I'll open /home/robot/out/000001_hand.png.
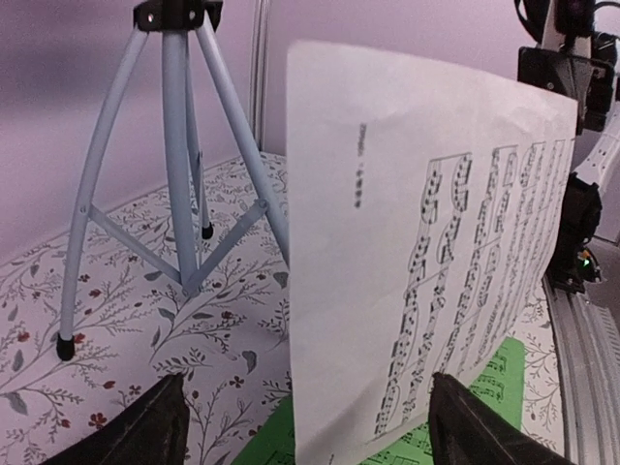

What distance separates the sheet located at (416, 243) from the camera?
3.7 inches

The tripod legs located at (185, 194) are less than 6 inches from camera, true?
No

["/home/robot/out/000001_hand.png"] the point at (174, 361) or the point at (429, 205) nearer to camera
The point at (429, 205)

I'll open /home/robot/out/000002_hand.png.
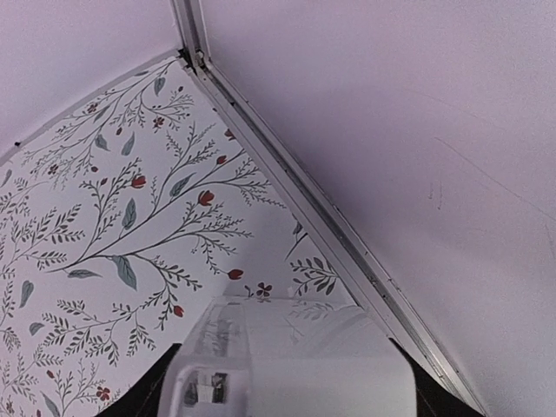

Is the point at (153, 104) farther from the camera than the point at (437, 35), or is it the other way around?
The point at (153, 104)

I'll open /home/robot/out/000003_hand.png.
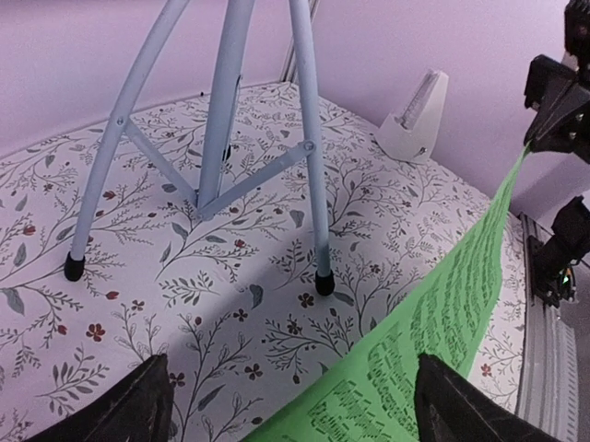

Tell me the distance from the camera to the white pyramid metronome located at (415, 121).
22.3 inches

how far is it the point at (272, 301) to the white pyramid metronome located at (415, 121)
18.3 inches

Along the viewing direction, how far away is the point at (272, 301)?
11.5 inches

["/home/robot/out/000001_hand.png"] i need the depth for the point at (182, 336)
11.9 inches

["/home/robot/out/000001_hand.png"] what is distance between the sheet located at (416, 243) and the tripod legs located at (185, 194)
9.1 inches

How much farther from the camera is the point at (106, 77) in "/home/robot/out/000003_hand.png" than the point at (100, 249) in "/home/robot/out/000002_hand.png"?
7.2 inches

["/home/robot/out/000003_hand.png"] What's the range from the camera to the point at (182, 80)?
22.3 inches

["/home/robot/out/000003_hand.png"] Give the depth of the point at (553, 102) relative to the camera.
7.3 inches

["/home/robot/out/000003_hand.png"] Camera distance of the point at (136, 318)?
9.3 inches

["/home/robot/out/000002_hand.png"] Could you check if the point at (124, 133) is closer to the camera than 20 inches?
Yes

